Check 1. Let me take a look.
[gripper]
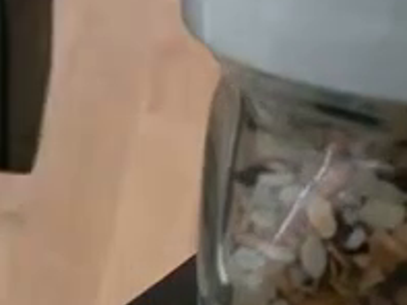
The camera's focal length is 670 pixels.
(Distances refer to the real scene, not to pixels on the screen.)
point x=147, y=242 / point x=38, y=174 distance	7.2 cm
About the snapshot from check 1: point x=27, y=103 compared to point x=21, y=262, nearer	Point x=27, y=103
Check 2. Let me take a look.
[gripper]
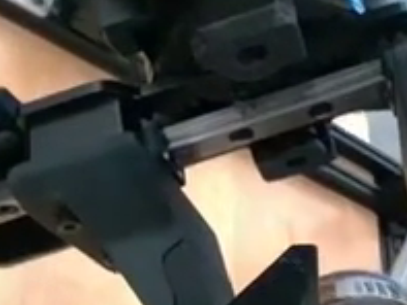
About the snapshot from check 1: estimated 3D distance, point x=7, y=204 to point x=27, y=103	31.4 cm
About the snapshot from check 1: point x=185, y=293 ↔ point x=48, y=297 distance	30.2 cm
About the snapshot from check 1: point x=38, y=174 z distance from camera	39.3 cm
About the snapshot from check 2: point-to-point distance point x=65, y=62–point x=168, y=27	38.8 cm
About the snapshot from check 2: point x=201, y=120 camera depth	15.9 cm
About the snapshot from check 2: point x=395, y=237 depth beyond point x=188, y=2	51.9 cm
